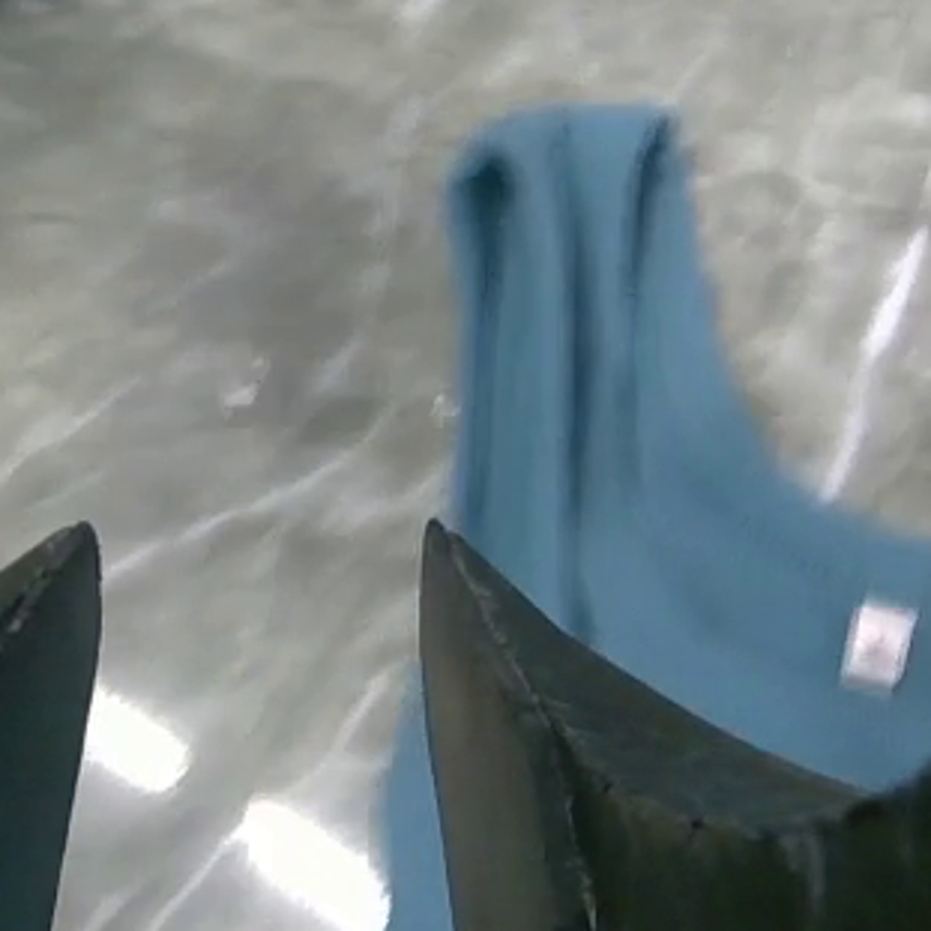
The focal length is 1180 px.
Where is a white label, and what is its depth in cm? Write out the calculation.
Position in the image: (881, 627)
Opposite edges: (869, 688), (886, 606)
Span in the image = √((886 - 869)² + (688 - 606)²) = 84 px
Actual span ≈ 1.9 cm
Depth = focal length × actual span / span in the image = 1180 × 1.9 / 84 = 26.7 cm
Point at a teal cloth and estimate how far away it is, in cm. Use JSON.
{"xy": [621, 489], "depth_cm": 27.8}
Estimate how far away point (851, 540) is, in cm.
26.6
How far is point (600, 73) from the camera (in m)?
0.304
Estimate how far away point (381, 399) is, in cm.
31.0
